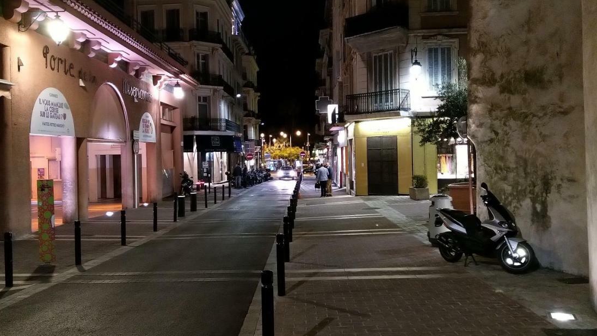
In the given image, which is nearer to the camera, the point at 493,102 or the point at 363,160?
the point at 493,102

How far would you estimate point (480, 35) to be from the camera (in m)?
9.13

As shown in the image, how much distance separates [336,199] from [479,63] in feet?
54.9

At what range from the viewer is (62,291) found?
7.82 m

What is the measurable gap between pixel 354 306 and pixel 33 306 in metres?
4.55

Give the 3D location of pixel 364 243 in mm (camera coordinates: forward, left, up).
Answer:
(11649, -1541, -1774)

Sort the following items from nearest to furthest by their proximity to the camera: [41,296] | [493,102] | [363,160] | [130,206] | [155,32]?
[41,296] < [493,102] < [130,206] < [363,160] < [155,32]

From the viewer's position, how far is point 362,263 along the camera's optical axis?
9.40m

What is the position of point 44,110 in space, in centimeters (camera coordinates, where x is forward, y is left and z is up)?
(1419, 744, 169)

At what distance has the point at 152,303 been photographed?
7.06 m

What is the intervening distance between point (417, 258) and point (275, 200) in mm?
16697

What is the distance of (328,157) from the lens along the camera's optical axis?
2180 inches

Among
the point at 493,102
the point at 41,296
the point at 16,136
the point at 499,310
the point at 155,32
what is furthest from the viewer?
the point at 155,32

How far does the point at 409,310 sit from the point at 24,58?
40.0 ft

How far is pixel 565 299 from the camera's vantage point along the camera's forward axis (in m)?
6.54

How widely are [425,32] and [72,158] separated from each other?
16308 millimetres

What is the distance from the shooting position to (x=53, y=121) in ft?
48.4

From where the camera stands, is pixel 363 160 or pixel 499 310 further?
pixel 363 160

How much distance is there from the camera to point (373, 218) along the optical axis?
1659 centimetres

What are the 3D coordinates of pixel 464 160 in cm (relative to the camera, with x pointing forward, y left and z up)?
(2383, -793, 37)

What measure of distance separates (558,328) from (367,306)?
2191 mm

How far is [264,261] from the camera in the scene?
10.1m

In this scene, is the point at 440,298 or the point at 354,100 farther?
the point at 354,100
